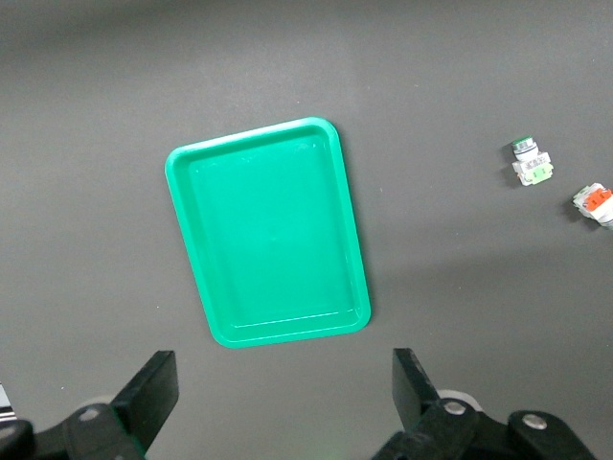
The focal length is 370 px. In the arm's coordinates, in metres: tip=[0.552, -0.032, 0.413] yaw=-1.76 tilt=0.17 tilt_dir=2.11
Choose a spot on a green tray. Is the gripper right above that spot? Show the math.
Green tray: at (268, 236)
Going straight down, the gripper lands at: (336, 220)
Offset right in the image: about -0.107 m
Offset up in the image: about -0.025 m
Image right, in the arm's axes = (cos(yaw), sin(yaw)) = (cos(-1.76), sin(-1.76)) = (-0.188, -0.982)
Image up, in the arm's axes = (-sin(yaw), cos(yaw)) = (0.982, -0.188)
Move = offset right * image right + offset up * image up = -0.107 * (-0.188, -0.982) + (-0.025) * (0.982, -0.188) = (-0.004, 0.110) m
Target = tip + move = (0.552, -0.032) + (-0.004, 0.110) = (0.548, 0.078) m
Length of the move = sqrt((-0.004)^2 + 0.110^2) = 0.110 m
Lined up (within 0.02 m)? 0.110 >= 0.02, so no
